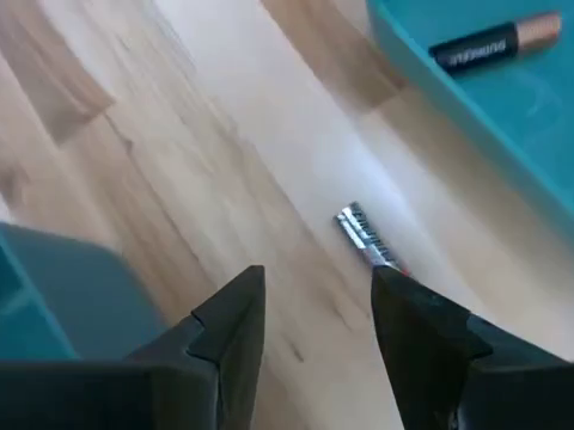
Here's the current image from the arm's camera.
Shift needed to aim at the copper-topped battery seen at 523,36, excluding any forward motion (centimetres)? Roughly is fine.
Answer:
9 right and 7 up
